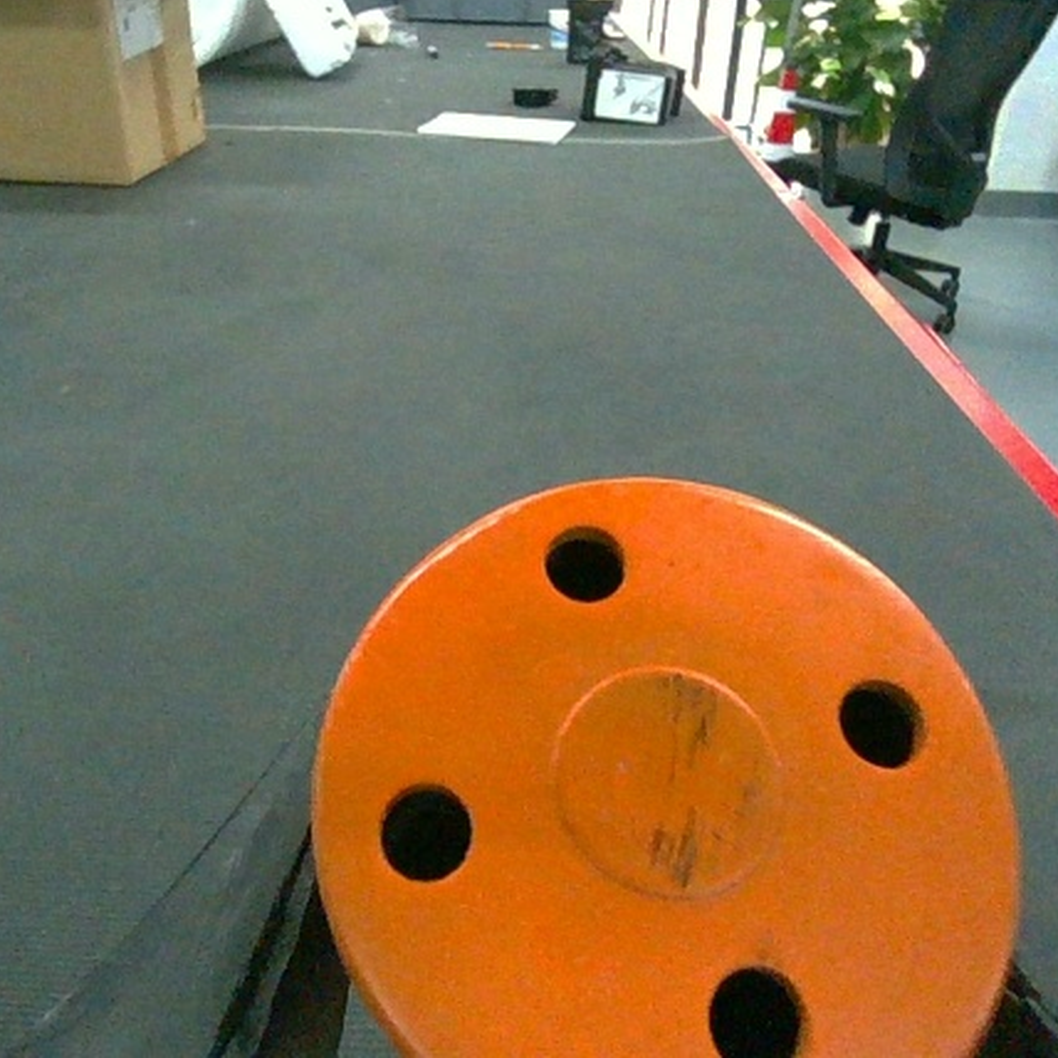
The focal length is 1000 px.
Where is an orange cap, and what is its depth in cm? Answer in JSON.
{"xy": [668, 774], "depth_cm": 6.5}
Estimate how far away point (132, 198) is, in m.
1.111
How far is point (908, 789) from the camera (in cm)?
6.5
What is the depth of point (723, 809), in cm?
6.5
